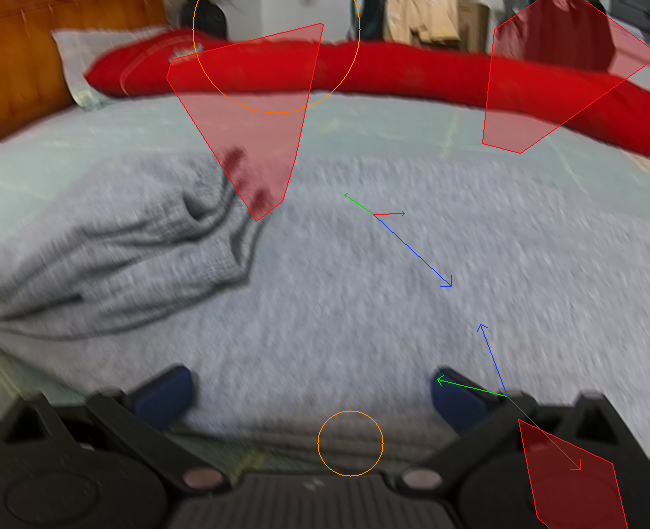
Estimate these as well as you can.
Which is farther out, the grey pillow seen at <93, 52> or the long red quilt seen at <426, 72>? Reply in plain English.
Of the two, the grey pillow seen at <93, 52> and the long red quilt seen at <426, 72>, the farther is the grey pillow.
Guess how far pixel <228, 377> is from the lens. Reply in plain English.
From the viewpoint of this photo, pixel <228, 377> is 14.9 centimetres away.
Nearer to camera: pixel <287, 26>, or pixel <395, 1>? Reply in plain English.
Of pixel <395, 1> and pixel <287, 26>, the one nearer the lens is pixel <395, 1>.
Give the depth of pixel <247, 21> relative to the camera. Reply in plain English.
Measured from the camera, pixel <247, 21> is 228.0 centimetres away.
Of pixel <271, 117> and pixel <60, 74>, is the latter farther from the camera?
yes
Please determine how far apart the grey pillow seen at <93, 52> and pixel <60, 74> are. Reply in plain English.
The distance from the grey pillow seen at <93, 52> to pixel <60, 74> is 15.0 centimetres.
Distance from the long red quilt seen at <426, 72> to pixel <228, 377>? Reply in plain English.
In the real scene, pixel <228, 377> and the long red quilt seen at <426, 72> are separated by 74.2 centimetres, point to point.
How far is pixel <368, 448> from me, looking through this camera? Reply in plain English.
The camera sees pixel <368, 448> at a depth of 12.4 centimetres.
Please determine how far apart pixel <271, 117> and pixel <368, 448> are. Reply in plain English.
The estimated distance from pixel <368, 448> to pixel <271, 117> is 53.5 centimetres.
